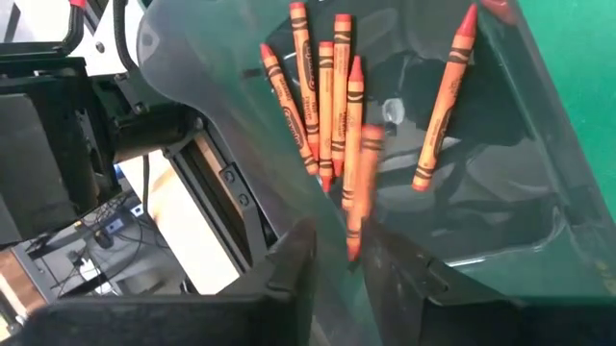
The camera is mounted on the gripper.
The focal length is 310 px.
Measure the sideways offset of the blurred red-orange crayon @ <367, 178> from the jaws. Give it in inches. 1.0 inches right or so.
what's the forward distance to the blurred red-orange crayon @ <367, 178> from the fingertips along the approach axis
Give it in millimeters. Around 86 millimeters to go.
